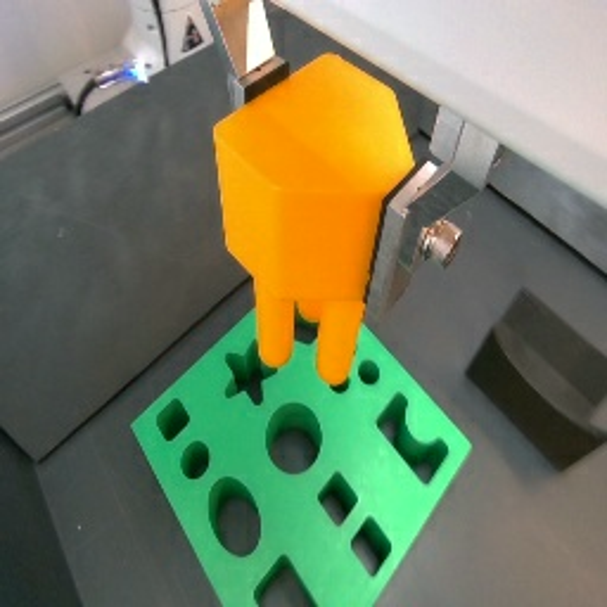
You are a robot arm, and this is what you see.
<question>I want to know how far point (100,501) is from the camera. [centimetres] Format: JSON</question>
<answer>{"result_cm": 37.1}</answer>
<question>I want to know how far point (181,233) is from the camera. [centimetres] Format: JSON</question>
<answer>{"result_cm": 44.1}</answer>
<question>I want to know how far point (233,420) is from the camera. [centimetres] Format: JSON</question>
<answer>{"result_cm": 35.7}</answer>
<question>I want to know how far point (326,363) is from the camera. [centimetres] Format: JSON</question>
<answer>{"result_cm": 17.7}</answer>
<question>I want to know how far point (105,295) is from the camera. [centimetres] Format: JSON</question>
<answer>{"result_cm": 40.5}</answer>
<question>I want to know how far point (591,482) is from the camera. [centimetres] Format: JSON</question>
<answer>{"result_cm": 37.9}</answer>
